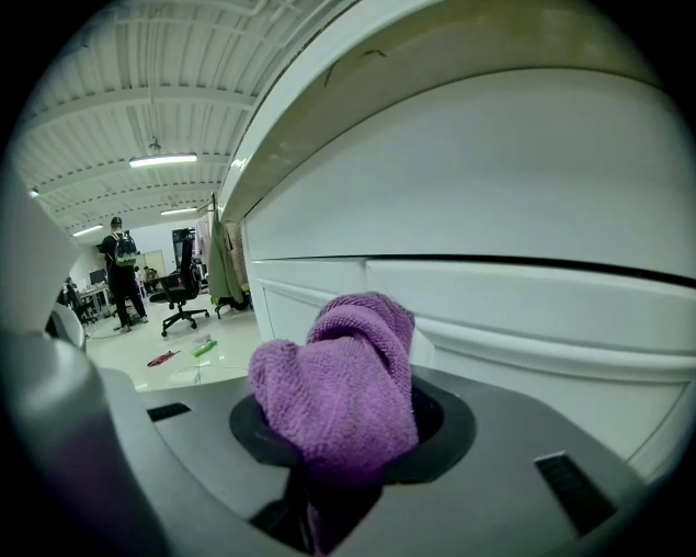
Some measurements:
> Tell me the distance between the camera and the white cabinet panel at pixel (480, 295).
About 0.063 m from the camera.
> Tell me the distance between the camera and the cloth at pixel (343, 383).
Roughly 0.049 m.
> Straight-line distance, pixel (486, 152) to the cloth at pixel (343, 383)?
Just about 0.105 m.
